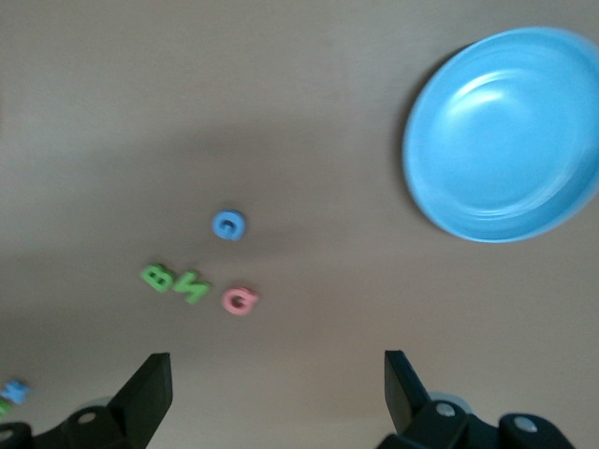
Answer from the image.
Query: How far do I shift left or right to line up with the plate @ (505,130)?
Result: 21.4 cm right
Query: find the forward offset of the plate @ (505,130) from the fingertips along the tool axis
Result: 20.5 cm
Query: Vertical misalignment, gripper frame, to the plate @ (505,130): how much and which way?
Result: 13.1 cm up
